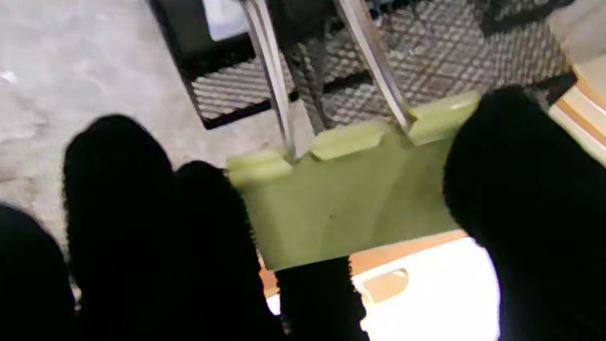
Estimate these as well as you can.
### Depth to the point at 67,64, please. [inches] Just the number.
9.6

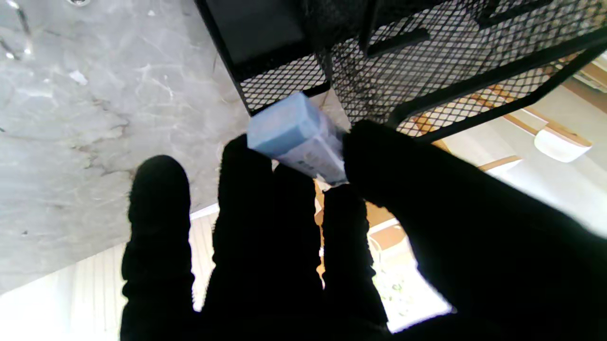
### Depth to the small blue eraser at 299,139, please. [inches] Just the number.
3.0

